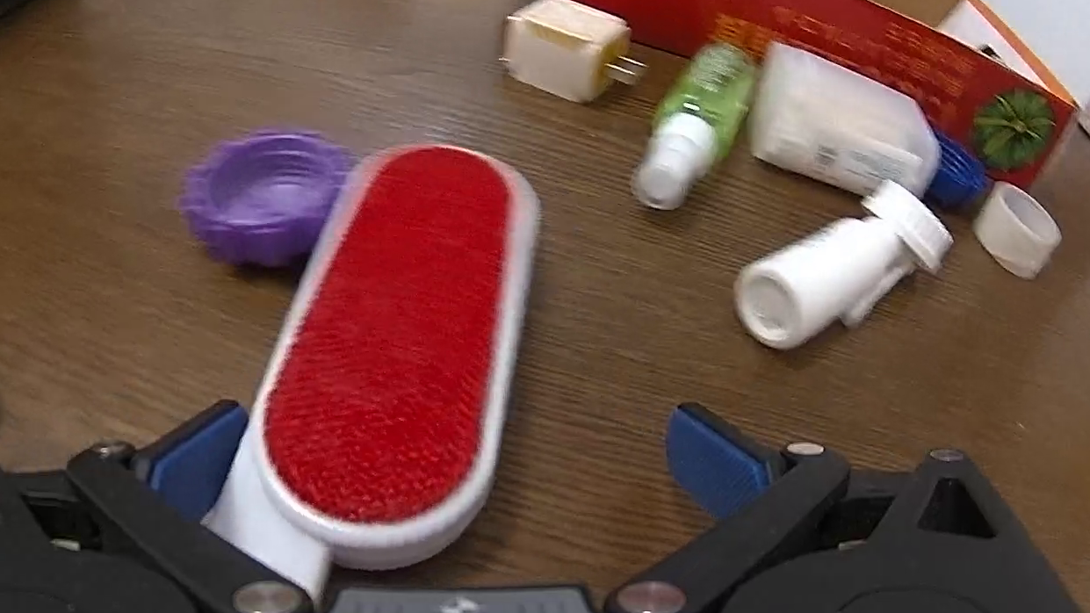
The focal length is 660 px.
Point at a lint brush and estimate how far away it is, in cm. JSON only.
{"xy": [395, 332], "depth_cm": 14.9}
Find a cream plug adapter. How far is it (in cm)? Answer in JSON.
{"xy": [566, 48], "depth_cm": 27.6}
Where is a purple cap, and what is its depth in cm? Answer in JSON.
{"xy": [261, 209], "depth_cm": 19.6}
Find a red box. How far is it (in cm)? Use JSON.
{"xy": [768, 7], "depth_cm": 30.4}
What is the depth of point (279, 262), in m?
0.19
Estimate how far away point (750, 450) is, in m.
0.10
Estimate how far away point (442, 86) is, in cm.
29.1
